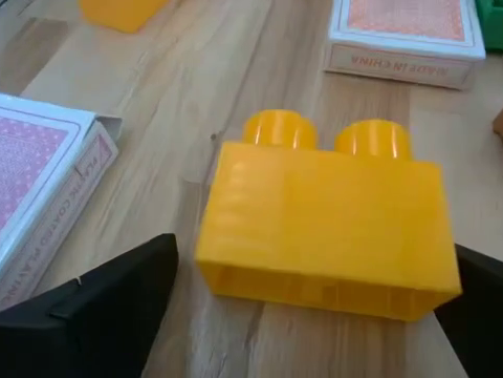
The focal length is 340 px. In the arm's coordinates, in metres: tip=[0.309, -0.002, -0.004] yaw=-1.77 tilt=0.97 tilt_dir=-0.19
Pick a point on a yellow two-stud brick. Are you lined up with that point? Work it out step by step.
Yellow two-stud brick: at (330, 227)
Where the gripper would land if lowered vertically: (300, 251)
Gap right in the picture: about 0.006 m
Gap up in the picture: about -0.007 m (measured in the arm's xy plane; from this camera angle, the point appears above the landing spot)
Picture right, in the arm's axes = (cos(yaw), sin(yaw)) = (cos(-1.77), sin(-1.77)) = (-0.198, -0.980)
Picture up, in the arm's axes = (-sin(yaw), cos(yaw)) = (0.980, -0.198)
Move = gap right * picture right + gap up * picture up = 0.006 * (-0.198, -0.980) + (-0.007) * (0.980, -0.198) = (-0.008, -0.004) m
Target = tip + move = (0.309, -0.002) + (-0.008, -0.004) = (0.301, -0.006) m
Length of the move = sqrt((-0.008)^2 + (-0.004)^2) = 0.009 m
Lined up (within 0.02 m)? 0.009 < 0.02, so yes
